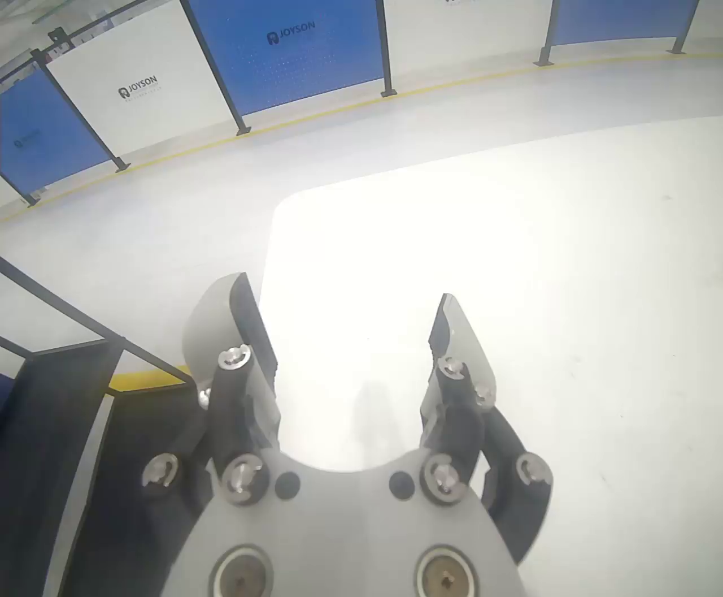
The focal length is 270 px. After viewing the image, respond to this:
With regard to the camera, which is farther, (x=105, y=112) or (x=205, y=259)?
(x=105, y=112)

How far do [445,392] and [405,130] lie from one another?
239.0cm

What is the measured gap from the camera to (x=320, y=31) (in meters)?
2.091

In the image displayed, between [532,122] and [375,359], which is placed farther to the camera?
[532,122]

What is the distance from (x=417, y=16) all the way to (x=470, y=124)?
109.7 centimetres

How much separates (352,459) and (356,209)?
322 mm

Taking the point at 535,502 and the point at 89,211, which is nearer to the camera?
the point at 535,502

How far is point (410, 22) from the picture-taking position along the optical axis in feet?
6.889

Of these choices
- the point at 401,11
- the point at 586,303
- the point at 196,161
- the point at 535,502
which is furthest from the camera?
the point at 196,161

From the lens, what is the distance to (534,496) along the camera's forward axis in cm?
6.8

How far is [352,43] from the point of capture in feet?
7.131

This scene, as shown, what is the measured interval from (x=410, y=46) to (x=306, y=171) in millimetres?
1536

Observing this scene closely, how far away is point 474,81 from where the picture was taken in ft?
7.690

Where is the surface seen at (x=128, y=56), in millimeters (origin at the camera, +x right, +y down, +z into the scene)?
(-1917, -2076, 2089)

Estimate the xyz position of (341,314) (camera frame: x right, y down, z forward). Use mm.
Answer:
(-11, 18, 298)

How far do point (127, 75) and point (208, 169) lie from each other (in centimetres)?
111.3

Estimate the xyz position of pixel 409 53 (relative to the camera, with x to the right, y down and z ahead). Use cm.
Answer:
(52.0, -217.2, 228.9)

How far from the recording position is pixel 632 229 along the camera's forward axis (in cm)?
28.7

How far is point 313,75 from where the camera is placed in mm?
2355

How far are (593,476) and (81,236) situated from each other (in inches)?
131.52

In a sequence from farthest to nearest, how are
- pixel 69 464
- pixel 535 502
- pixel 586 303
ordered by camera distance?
pixel 69 464 → pixel 586 303 → pixel 535 502

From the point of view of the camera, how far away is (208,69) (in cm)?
224.6

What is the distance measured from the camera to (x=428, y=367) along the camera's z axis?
0.802 feet
